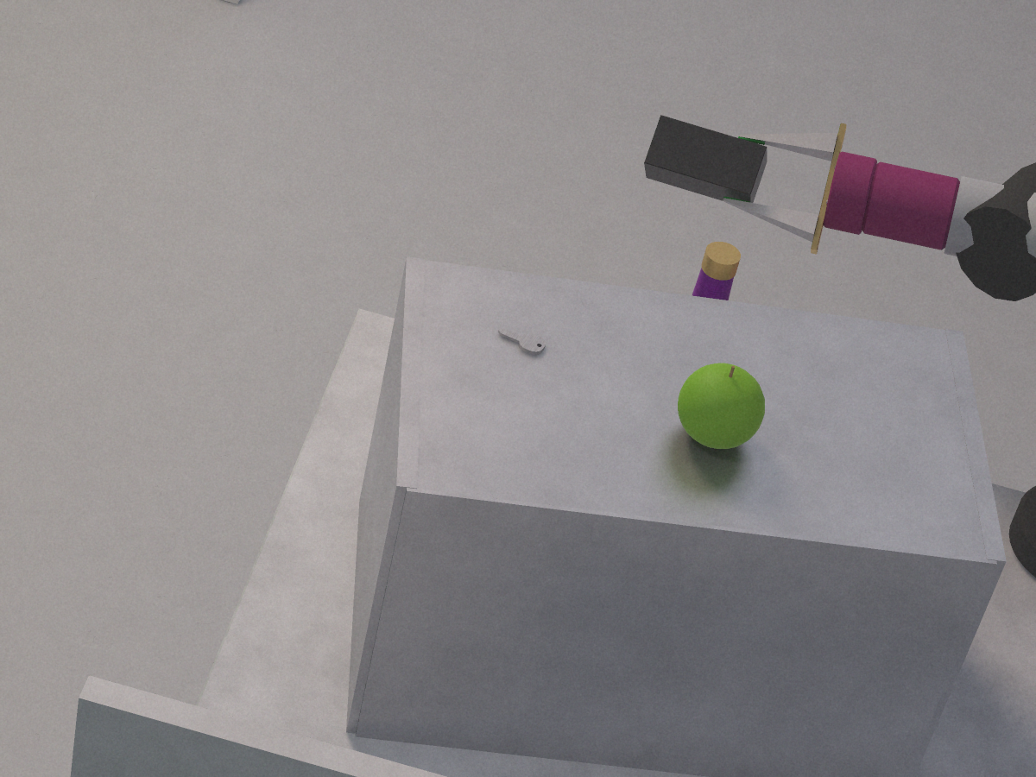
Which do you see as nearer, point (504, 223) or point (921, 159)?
point (504, 223)

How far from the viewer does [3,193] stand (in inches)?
153.79

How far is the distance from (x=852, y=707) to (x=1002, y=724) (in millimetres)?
221

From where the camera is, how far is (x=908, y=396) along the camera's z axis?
7.257 feet

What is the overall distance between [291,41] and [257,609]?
2.133 m

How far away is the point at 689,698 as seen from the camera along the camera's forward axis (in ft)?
7.177

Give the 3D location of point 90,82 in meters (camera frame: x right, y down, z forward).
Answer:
(-0.647, -0.463, 4.133)

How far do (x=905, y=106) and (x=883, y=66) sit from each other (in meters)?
0.110

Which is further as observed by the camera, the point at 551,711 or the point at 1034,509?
the point at 1034,509

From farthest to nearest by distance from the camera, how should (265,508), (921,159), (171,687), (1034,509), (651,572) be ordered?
(921,159) → (265,508) → (171,687) → (1034,509) → (651,572)

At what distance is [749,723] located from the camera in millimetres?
2207

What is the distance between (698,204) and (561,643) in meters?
2.103

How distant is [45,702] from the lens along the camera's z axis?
10.615 ft

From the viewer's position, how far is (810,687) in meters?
2.179

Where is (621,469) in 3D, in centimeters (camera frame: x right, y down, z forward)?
(7.9, 6.2, 208.9)

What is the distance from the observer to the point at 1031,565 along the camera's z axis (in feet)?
8.174

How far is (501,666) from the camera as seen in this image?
216.1 centimetres
